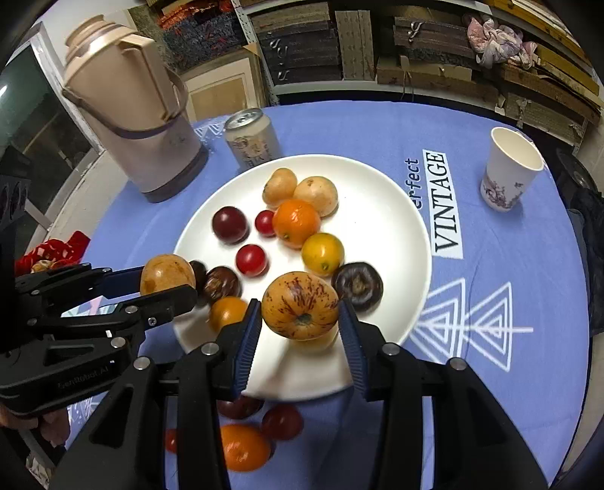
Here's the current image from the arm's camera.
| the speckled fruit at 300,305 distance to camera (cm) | 10.6 |
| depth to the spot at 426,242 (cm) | 17.5 |
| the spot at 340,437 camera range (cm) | 14.1 |
